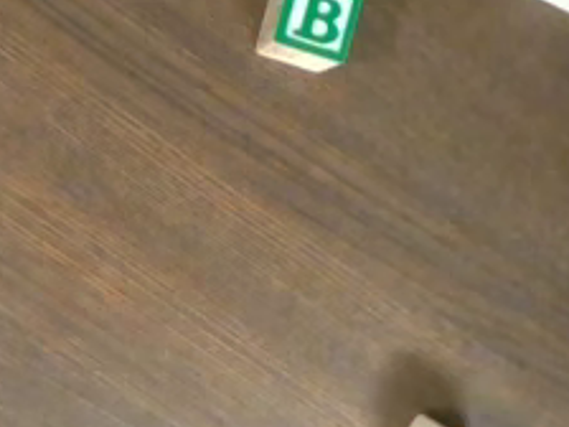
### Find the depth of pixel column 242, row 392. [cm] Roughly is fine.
35 cm

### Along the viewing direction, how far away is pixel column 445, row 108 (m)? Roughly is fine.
0.37 m

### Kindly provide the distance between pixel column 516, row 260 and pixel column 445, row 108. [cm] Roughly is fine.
7 cm

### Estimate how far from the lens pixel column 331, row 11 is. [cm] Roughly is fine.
32 cm

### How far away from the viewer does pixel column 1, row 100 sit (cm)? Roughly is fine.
32 cm

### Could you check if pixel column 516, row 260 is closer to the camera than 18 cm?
no

